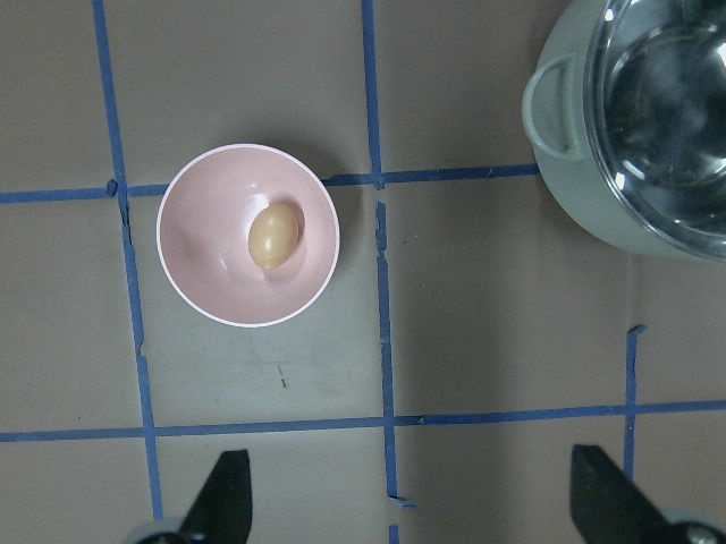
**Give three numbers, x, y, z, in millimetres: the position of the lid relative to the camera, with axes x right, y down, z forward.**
(237, -178, 429)

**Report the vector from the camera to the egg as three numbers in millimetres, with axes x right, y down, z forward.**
(-78, -39, 456)

